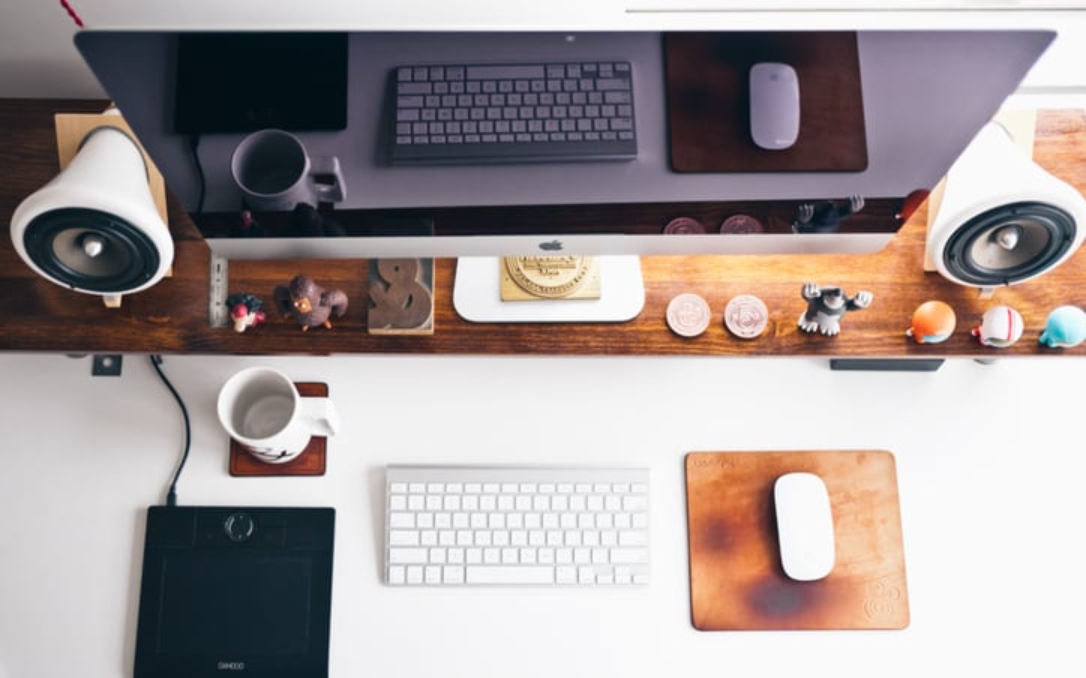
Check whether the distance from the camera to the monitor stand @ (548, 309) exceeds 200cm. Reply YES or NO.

NO.

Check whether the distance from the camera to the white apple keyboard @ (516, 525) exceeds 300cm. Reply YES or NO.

NO.

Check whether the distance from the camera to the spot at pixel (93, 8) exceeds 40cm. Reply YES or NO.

YES.

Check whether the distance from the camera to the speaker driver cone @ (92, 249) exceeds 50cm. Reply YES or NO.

YES.

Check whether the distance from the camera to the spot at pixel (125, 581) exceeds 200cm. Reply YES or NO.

NO.

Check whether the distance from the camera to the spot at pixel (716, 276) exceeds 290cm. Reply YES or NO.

NO.

